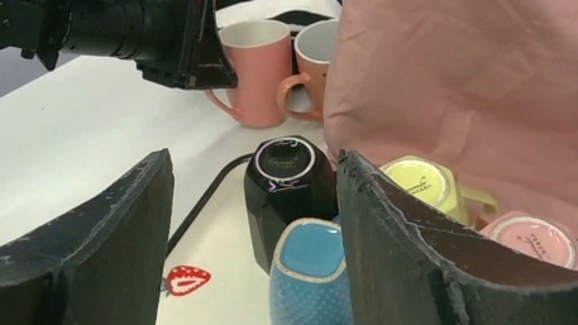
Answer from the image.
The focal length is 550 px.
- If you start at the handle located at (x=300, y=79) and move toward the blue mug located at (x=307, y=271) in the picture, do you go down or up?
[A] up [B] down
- [B]
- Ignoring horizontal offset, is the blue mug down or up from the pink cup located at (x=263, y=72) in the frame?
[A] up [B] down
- [B]
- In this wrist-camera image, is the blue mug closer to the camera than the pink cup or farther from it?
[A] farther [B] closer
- [B]
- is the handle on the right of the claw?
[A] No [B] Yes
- [B]
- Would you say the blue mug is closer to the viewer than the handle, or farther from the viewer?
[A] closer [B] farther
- [A]
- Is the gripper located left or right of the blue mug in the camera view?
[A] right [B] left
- [B]
